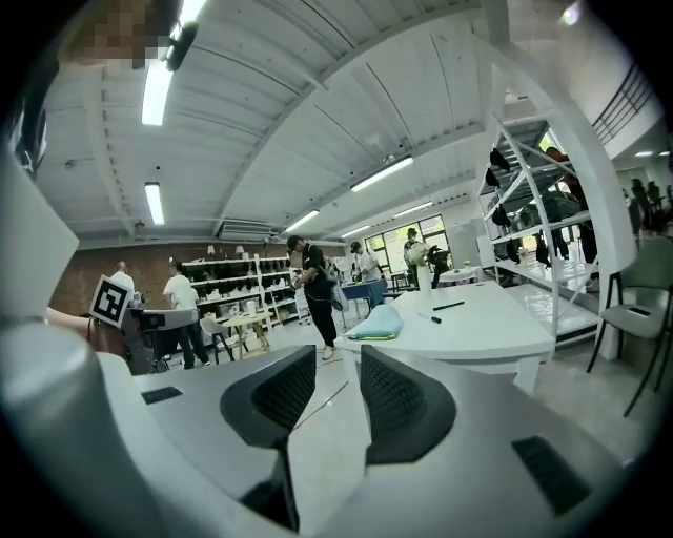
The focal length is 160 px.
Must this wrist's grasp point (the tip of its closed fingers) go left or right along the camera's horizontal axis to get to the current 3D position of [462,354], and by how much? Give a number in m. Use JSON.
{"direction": "right", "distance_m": 0.285}

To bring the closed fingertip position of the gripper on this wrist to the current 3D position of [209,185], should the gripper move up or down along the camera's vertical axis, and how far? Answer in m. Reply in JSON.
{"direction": "up", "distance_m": 1.463}

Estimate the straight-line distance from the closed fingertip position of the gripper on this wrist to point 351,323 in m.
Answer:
3.241

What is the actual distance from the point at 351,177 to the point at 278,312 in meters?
3.702

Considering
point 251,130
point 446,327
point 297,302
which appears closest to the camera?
point 446,327

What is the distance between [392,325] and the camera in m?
0.497

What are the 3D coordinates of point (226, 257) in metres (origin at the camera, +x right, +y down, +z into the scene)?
(-2.669, -0.247, 3.389)

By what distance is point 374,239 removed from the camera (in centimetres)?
511.0

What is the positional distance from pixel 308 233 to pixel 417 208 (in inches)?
137.09

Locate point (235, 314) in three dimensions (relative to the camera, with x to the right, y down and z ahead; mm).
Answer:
(-2294, 1044, 3142)

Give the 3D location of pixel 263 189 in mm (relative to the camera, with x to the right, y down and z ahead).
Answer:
(-1420, -1509, 2720)

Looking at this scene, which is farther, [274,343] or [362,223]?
[362,223]

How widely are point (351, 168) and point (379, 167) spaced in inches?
21.22

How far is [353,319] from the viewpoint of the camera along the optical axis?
10.885 ft

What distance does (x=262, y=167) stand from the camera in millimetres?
2160

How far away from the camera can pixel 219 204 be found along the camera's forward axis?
2.698 meters

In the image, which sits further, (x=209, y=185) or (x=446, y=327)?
(x=209, y=185)

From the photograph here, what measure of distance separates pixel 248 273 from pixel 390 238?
4.207 meters

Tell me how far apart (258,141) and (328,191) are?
1.916 meters

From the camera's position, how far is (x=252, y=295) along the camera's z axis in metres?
3.583

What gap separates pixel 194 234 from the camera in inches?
132.39

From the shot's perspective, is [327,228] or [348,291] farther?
[327,228]

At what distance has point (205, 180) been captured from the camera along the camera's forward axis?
6.383 feet

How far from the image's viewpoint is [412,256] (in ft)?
2.862

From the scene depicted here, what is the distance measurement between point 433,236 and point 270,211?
482.7cm

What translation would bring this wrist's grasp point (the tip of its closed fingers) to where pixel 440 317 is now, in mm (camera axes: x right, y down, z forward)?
(374, 125, 394)

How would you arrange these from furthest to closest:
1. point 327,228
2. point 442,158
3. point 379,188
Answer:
point 327,228
point 379,188
point 442,158
